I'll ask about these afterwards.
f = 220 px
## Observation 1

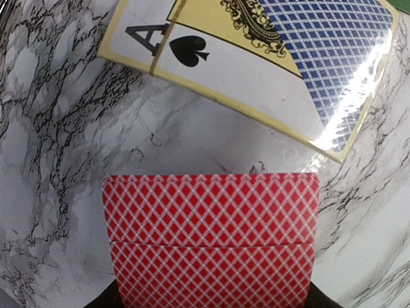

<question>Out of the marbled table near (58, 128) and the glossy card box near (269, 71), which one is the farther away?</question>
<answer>The marbled table</answer>
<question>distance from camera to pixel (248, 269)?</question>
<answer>0.056 meters</answer>
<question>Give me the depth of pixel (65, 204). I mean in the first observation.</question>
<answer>0.100 meters</answer>
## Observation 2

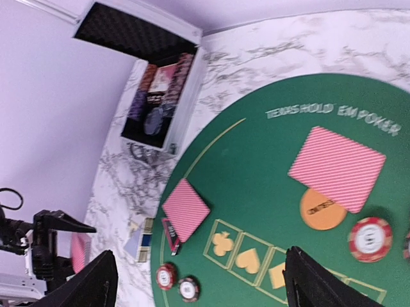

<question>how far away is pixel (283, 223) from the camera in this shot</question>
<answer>0.224 meters</answer>
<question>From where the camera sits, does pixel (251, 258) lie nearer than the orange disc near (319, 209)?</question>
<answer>No</answer>
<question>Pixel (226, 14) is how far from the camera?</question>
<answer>0.361 meters</answer>
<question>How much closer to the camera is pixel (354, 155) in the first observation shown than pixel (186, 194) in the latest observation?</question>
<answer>0.252 meters</answer>
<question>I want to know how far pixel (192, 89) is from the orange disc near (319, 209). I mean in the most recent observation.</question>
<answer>0.283 meters</answer>
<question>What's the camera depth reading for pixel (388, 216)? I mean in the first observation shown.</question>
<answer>0.090 meters</answer>
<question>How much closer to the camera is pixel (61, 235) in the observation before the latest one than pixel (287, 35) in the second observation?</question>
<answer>0.176 meters</answer>
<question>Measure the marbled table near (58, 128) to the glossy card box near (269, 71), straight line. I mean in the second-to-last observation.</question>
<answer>0.097 meters</answer>
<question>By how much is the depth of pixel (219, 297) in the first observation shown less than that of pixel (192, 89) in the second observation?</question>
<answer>0.323 meters</answer>
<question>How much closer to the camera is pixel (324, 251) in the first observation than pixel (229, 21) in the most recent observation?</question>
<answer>0.282 meters</answer>
